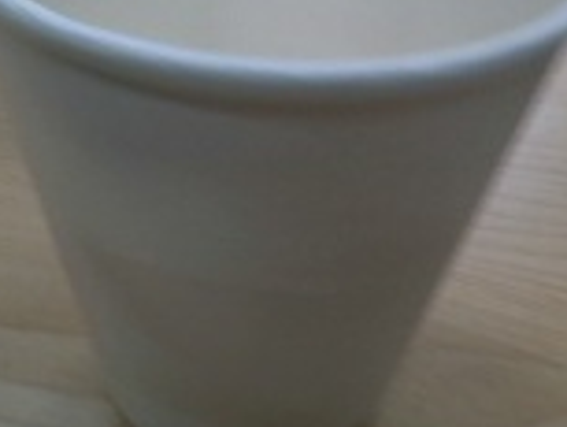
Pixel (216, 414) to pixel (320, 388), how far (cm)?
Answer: 1.9 cm
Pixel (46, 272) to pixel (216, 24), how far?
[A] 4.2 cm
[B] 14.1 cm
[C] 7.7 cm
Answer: C
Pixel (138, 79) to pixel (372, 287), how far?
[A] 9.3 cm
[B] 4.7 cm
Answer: B
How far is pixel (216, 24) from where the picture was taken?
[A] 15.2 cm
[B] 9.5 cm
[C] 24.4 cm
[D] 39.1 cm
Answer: A
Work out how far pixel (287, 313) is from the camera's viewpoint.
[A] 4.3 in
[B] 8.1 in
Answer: A
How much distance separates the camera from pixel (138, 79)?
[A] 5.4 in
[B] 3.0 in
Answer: B
